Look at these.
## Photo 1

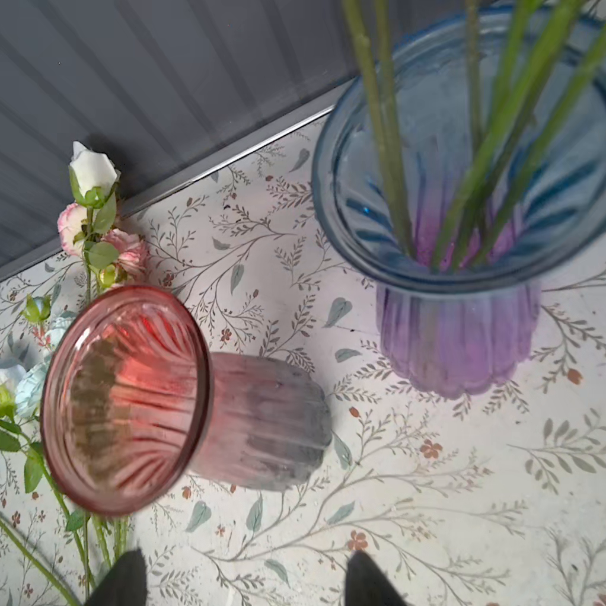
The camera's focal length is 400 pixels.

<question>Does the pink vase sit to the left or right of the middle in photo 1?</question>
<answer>Left.</answer>
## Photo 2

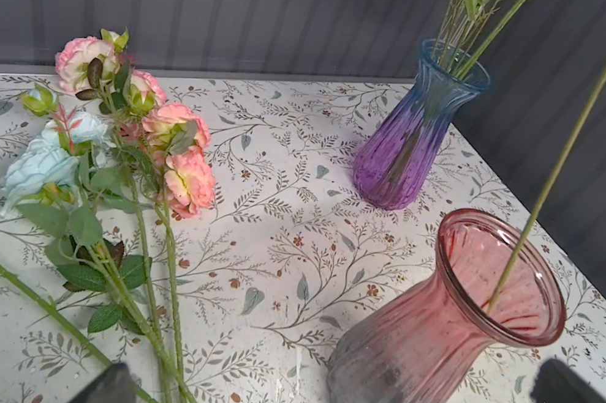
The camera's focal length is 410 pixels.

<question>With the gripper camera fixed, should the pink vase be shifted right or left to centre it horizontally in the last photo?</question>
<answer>Left.</answer>
